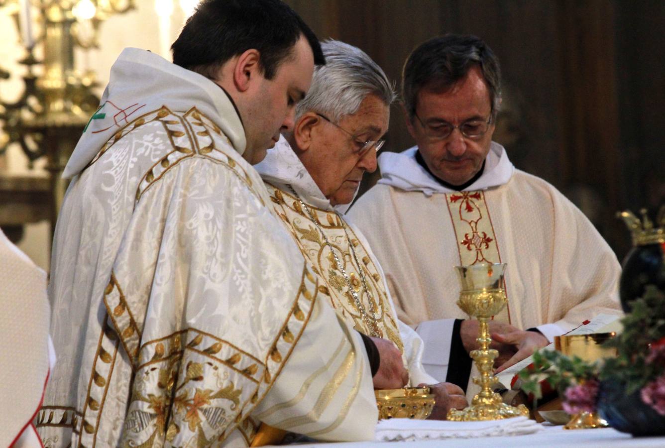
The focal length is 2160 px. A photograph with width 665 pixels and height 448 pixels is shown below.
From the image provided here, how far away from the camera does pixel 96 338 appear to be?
16.2ft

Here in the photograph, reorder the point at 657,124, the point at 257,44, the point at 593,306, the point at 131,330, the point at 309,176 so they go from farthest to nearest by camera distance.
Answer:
the point at 657,124 → the point at 593,306 → the point at 309,176 → the point at 257,44 → the point at 131,330

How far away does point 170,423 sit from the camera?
4684 mm

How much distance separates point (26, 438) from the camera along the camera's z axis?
4164 millimetres

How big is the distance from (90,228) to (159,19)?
9.95 m

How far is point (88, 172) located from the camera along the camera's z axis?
17.4 ft

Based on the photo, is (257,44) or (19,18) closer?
(257,44)

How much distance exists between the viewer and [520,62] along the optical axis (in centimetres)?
1662

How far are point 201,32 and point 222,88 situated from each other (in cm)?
32

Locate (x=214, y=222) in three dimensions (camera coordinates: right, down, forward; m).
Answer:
(-0.27, 0.00, 4.91)

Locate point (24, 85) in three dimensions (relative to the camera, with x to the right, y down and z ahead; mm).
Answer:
(-1890, -847, 13258)

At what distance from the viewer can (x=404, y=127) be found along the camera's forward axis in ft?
50.5

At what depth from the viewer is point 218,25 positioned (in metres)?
5.82

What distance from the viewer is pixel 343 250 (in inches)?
284

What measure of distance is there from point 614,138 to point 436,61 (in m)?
7.78

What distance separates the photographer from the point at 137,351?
16.1ft

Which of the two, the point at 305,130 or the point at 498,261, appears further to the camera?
the point at 498,261

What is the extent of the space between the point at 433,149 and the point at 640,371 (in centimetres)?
518

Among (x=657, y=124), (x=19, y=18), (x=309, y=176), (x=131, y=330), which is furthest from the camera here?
(x=657, y=124)

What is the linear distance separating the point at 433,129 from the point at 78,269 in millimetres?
4078

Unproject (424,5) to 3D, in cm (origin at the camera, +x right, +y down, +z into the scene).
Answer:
(69, -163, 1616)

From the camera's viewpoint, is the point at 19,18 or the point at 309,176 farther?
the point at 19,18

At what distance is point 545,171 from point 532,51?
984mm
